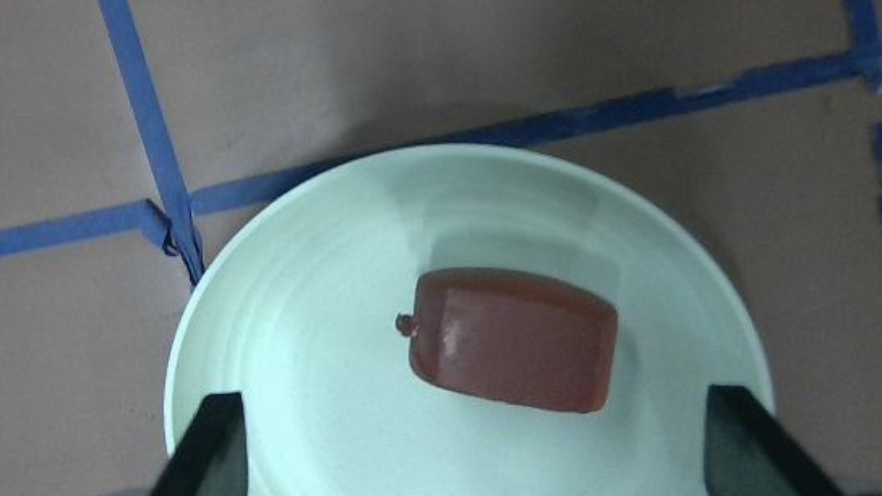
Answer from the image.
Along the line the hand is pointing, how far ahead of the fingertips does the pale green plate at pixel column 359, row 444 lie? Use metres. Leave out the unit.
0.102
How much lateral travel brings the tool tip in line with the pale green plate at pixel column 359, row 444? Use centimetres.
3.2 left
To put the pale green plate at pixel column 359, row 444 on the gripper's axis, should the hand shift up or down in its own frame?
down
